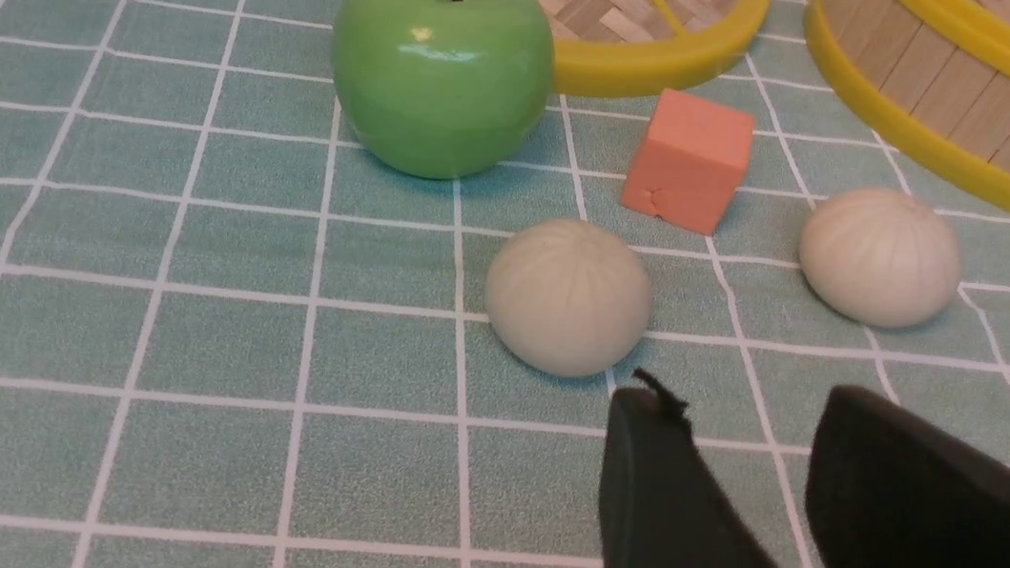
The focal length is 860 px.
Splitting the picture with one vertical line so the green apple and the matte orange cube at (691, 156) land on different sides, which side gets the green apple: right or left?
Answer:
left
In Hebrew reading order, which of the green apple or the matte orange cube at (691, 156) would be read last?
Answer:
the green apple
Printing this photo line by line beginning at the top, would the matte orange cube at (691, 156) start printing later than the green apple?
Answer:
yes
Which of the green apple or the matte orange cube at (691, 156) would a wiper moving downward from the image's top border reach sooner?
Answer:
the green apple
